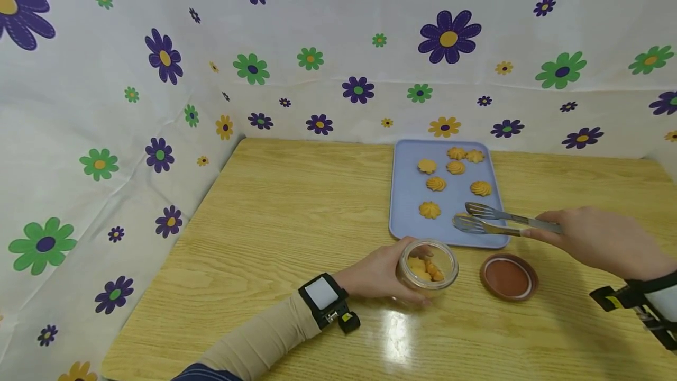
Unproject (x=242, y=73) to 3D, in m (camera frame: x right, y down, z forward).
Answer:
(-0.224, -0.273, 0.567)

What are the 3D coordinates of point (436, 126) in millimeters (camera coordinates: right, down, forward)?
(205, -167, 638)

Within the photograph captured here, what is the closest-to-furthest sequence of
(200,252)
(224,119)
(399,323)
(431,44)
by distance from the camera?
(399,323)
(431,44)
(200,252)
(224,119)

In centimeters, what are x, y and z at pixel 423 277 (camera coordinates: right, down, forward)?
(12.0, 15.7, 44.2)

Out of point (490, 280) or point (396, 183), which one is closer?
point (490, 280)

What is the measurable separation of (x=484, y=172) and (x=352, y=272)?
39.3cm

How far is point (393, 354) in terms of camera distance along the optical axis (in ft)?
1.323

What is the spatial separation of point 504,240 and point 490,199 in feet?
0.351

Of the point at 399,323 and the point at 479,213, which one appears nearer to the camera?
the point at 399,323

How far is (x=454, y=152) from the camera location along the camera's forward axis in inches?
25.41

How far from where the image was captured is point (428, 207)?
54.3 cm

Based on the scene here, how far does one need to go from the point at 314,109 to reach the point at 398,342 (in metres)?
0.551

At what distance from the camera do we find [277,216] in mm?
576

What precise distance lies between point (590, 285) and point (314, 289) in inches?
17.64

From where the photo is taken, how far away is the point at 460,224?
51.8 centimetres

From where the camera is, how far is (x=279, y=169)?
667 millimetres

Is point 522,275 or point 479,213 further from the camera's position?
point 479,213

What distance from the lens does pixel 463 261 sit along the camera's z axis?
1.595 ft

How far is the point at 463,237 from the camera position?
1.651 ft

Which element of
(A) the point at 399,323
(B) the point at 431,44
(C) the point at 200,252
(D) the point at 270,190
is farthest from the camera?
(D) the point at 270,190

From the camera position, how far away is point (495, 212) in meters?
0.493

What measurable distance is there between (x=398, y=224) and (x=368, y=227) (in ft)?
0.200

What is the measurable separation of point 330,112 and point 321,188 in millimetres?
207
